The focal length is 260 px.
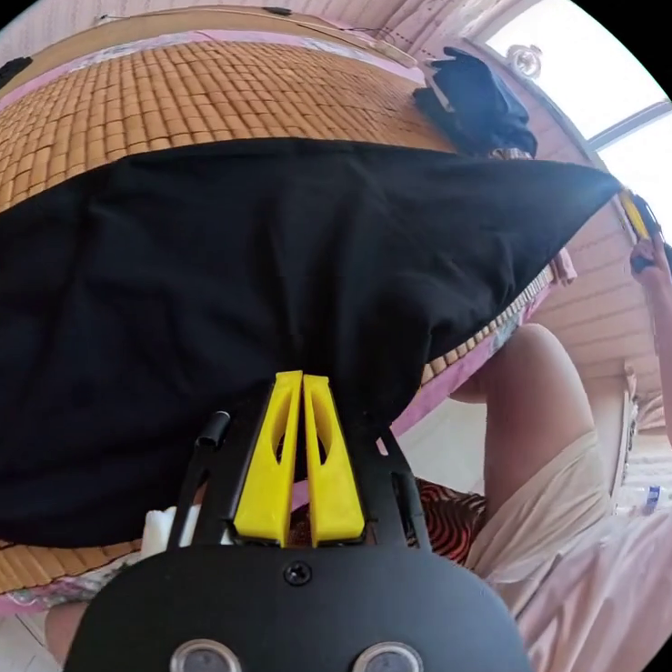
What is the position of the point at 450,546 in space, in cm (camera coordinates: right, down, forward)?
(19.1, 31.3, 29.1)

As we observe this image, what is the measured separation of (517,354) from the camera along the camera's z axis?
0.459 meters

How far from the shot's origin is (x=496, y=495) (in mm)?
324

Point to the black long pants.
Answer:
[168,317]

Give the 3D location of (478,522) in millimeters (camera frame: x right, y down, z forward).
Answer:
(240, 283, 306)

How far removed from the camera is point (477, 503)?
328 millimetres

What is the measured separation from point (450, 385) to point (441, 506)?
0.218 meters

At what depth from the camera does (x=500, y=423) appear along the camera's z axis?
41.7cm

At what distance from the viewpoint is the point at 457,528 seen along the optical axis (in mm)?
308

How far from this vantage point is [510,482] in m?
0.315

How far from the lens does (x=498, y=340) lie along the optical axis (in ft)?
1.468

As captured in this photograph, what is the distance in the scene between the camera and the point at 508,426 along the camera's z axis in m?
0.391
